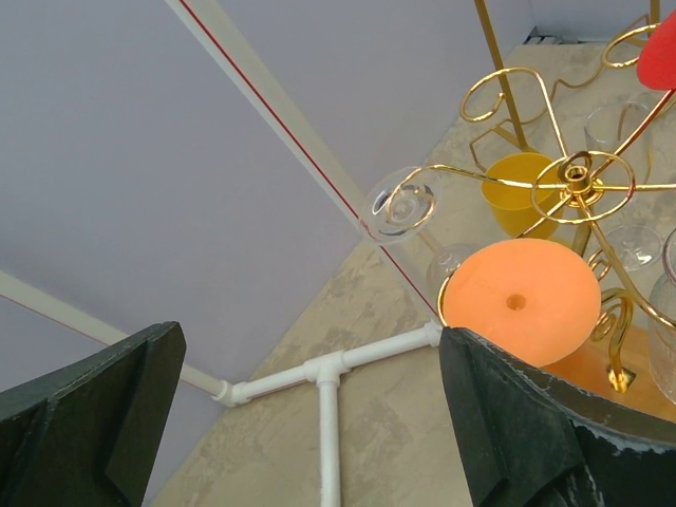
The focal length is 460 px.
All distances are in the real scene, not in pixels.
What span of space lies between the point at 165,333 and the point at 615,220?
2.035 feet

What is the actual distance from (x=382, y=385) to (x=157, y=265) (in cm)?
34.8

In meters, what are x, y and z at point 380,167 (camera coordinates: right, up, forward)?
(0.074, 0.150, 0.794)

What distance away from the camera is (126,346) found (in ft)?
0.375

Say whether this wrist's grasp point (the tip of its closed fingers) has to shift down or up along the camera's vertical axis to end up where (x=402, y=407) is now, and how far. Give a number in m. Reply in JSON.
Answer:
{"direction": "down", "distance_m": 0.176}

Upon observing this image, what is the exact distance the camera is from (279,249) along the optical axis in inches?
28.36

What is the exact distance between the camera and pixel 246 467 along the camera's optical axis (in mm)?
662

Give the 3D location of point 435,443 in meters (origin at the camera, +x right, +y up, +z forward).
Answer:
(0.118, -0.230, 0.546)

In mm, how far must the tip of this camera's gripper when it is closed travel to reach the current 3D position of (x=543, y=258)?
145

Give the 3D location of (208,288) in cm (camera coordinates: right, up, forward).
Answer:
(-19.1, -5.2, 66.5)

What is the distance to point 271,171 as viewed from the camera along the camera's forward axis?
2.191ft

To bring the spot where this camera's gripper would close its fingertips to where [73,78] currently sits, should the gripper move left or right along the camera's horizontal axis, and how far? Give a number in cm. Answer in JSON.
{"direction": "left", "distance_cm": 27.4}

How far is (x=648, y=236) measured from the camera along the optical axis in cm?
55.9

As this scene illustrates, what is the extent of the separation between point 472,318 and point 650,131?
0.584 m

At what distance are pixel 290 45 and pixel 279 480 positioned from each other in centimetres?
60.0

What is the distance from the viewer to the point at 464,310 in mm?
236

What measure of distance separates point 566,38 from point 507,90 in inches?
15.90

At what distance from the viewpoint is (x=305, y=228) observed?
73.8cm

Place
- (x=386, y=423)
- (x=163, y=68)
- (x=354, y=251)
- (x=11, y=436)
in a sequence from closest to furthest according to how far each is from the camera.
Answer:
(x=11, y=436)
(x=163, y=68)
(x=386, y=423)
(x=354, y=251)

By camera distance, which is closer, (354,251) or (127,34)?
(127,34)

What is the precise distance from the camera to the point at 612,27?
0.809 metres

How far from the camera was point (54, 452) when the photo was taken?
79mm

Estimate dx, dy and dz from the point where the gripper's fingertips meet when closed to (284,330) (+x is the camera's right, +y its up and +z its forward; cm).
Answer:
(-8.2, -10.6, 62.9)

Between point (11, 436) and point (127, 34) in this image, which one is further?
point (127, 34)

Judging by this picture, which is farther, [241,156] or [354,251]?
[354,251]

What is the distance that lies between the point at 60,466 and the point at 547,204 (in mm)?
289

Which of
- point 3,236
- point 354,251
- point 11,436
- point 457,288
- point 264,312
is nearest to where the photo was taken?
point 11,436
